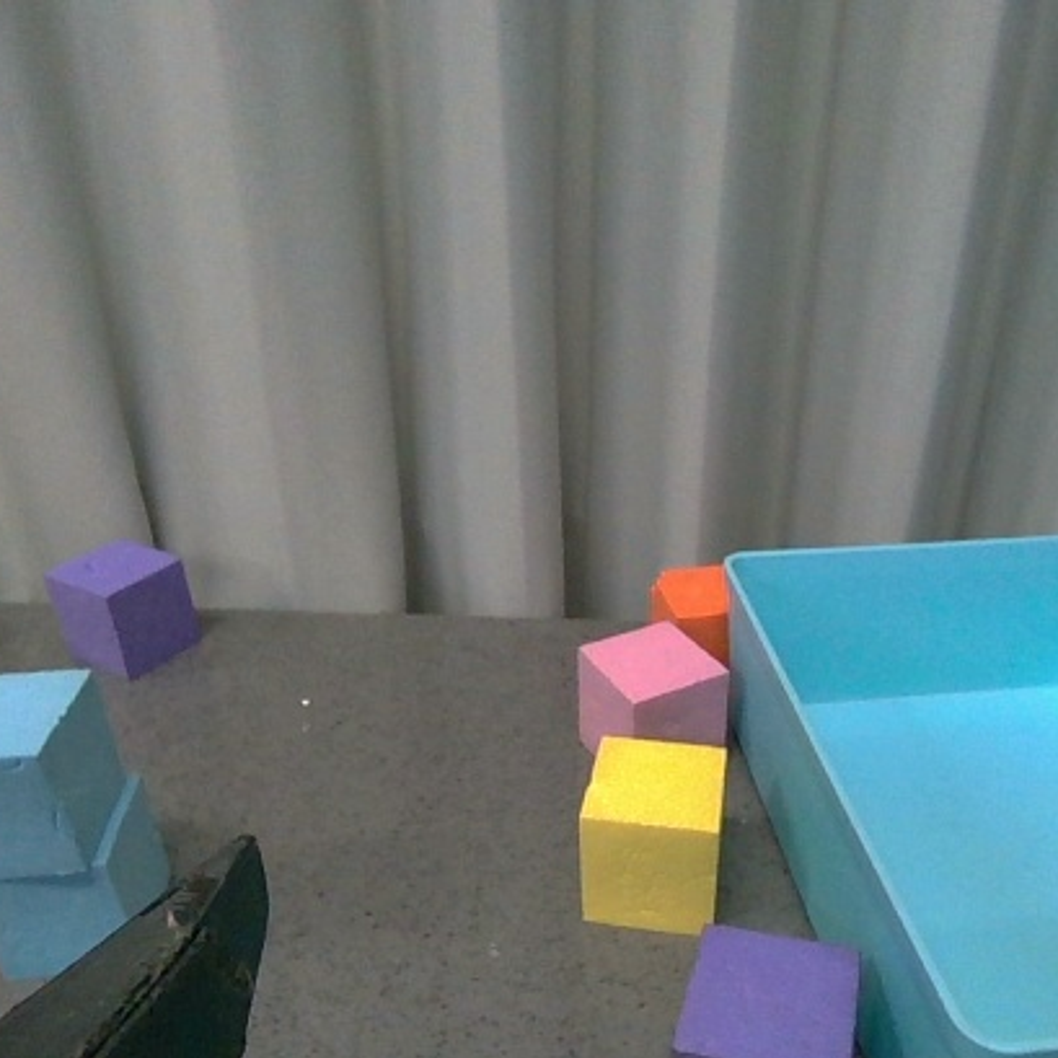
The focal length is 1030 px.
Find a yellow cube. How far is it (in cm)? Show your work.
Position in the image: (653, 800)
Edges: (642, 927), (657, 741)
Size in the image = √((657 - 642)² + (927 - 741)²) = 187 px
True size ≈ 8.1 cm
Depth = focal length × true size / size in the image = 1030 × 8.1 / 187 = 44.6 cm
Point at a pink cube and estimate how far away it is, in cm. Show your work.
Position in the image: (647, 684)
Edges: (581, 687), (728, 681)
Size in the image = √((728 - 581)² + (687 - 681)²) = 147 px
True size ≈ 7.6 cm
Depth = focal length × true size / size in the image = 1030 × 7.6 / 147 = 53.3 cm
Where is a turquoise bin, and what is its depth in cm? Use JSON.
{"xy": [971, 717], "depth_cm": 58.5}
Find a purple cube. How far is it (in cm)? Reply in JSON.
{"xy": [769, 1020], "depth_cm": 34.1}
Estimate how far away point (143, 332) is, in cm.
64.1
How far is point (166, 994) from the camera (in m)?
0.081
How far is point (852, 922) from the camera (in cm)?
38.4
